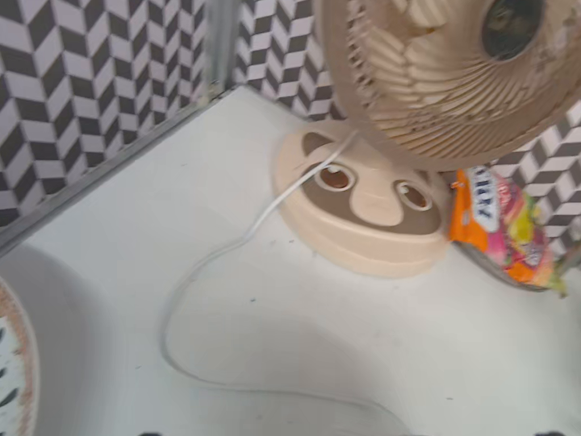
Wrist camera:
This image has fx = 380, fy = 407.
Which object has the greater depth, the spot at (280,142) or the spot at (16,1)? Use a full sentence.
Comparing how far the spot at (280,142) and the spot at (16,1) are from the camera, the farther is the spot at (280,142).
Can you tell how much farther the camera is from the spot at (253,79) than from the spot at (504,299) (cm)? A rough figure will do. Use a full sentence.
The depth of the spot at (253,79) minus the depth of the spot at (504,299) comes out to 13 cm.
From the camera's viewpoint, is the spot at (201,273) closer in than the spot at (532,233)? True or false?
true
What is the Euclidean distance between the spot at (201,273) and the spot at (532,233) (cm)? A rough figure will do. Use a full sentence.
The spot at (201,273) and the spot at (532,233) are 38 cm apart.
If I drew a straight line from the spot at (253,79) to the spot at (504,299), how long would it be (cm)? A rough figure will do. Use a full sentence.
The Euclidean distance from the spot at (253,79) to the spot at (504,299) measures 42 cm.
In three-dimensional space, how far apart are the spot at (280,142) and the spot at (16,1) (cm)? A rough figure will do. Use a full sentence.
The direct distance between the spot at (280,142) and the spot at (16,1) works out to 29 cm.
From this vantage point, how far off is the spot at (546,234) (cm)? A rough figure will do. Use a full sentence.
The distance from the camera to the spot at (546,234) is 46 cm.
